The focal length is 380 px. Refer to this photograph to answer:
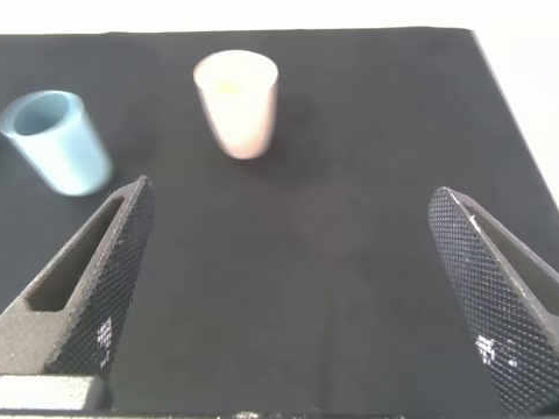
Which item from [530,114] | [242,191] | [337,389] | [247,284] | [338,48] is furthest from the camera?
[338,48]

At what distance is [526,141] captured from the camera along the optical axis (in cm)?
47.6

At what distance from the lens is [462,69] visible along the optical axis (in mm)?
562

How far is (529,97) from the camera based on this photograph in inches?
20.66

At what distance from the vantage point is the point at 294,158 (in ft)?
1.52

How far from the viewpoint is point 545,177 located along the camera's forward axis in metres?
0.44

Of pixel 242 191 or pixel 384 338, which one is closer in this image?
pixel 384 338

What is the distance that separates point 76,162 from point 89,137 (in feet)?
0.10

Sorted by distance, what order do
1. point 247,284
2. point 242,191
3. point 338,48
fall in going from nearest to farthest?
point 247,284, point 242,191, point 338,48

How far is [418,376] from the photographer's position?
31.5cm

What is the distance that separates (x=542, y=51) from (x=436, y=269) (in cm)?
43.6

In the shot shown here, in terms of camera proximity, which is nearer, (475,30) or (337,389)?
(337,389)

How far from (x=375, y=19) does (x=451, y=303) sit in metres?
0.50

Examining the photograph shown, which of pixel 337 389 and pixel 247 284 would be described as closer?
pixel 337 389

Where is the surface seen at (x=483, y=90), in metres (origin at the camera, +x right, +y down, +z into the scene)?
(0.284, -0.166, 0.534)

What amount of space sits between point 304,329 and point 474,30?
1.865 feet

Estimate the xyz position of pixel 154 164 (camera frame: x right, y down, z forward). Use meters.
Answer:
(-0.156, -0.055, 0.464)

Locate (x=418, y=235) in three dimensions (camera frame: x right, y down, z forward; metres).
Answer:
(0.145, 0.027, 0.399)

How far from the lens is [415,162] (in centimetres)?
45.8

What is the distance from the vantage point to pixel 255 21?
0.64 meters

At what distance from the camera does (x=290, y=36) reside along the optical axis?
24.51 inches

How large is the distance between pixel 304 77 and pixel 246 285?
336 mm

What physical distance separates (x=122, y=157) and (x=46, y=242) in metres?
0.14
